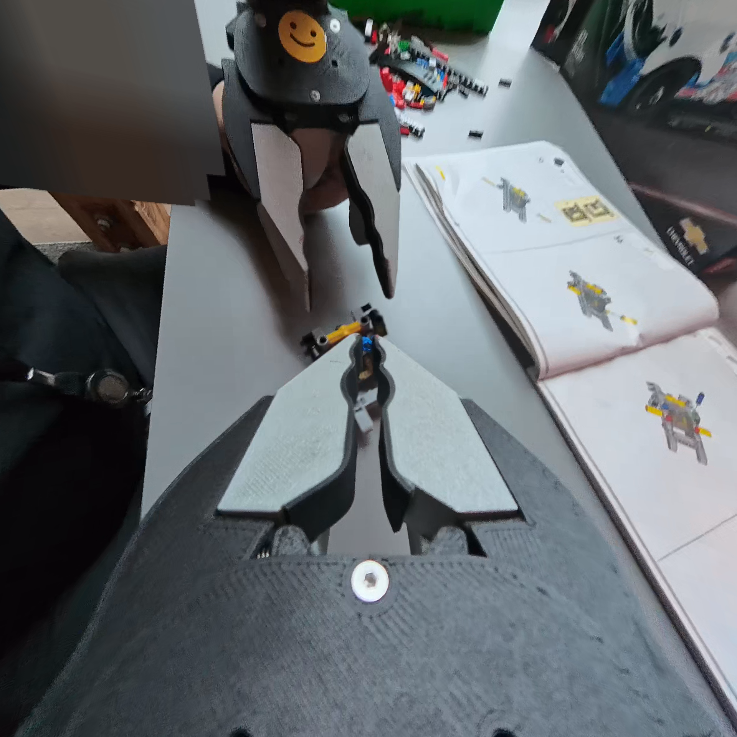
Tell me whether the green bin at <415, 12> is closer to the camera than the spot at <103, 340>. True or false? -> False.
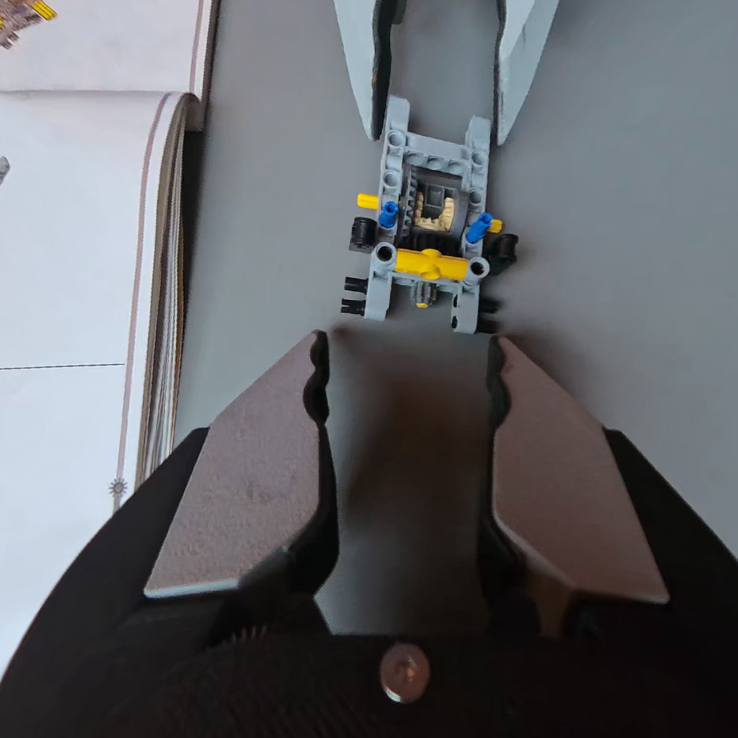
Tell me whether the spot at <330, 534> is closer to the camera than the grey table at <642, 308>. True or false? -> True.
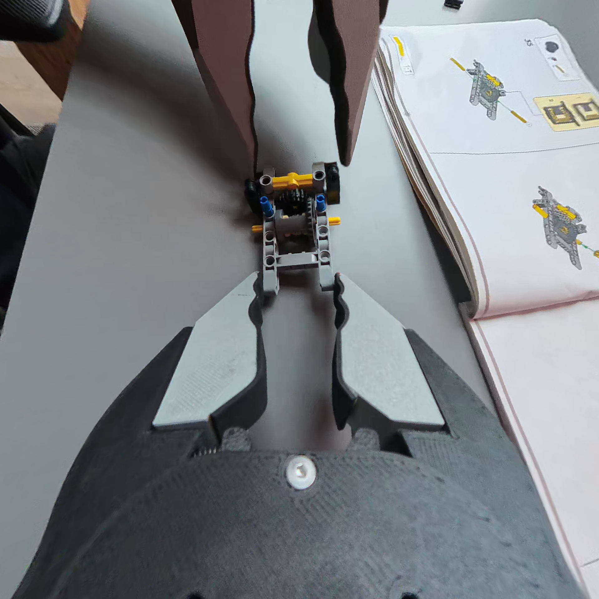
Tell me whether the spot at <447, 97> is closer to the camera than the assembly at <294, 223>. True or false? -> False.
